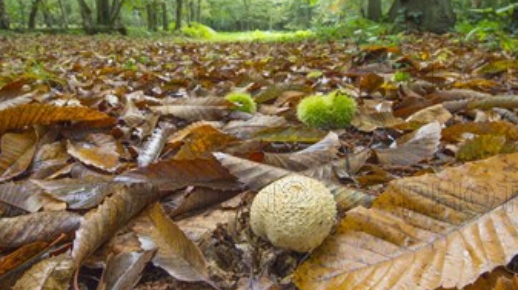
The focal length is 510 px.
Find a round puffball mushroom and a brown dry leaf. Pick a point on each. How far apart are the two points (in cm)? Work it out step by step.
Round puffball mushroom: at (294, 214), depth ≈ 26.7 cm
Brown dry leaf: at (441, 229), depth ≈ 27.1 cm
Gap in the image plane ≈ 8.0 cm
Depth gap = 27.1 - 26.7 = 0.4 cm
Distance = sqrt(gap in the image plane^2 + depth gap^2) = sqrt(8.0^2 + 0.4^2) = 8.0 cm
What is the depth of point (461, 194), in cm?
27.8
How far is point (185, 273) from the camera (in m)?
0.27
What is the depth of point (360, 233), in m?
0.27
